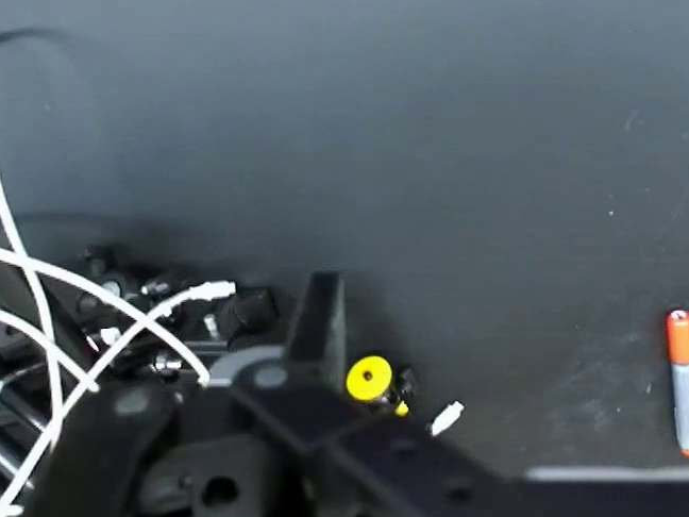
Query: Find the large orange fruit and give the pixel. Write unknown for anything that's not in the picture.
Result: unknown
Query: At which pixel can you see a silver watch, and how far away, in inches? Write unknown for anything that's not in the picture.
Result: unknown
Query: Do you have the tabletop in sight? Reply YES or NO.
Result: YES
